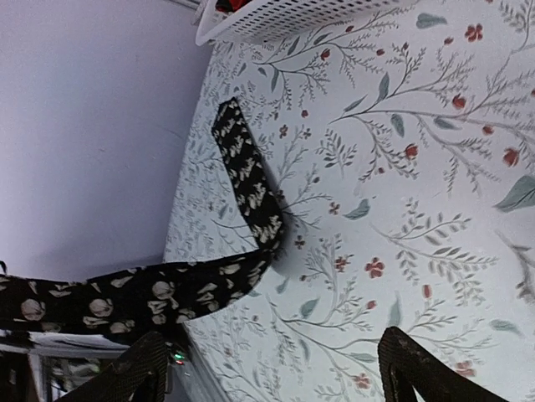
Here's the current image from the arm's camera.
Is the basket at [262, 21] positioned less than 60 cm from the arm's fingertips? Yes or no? Yes.
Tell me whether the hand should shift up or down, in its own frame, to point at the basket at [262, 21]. Up.
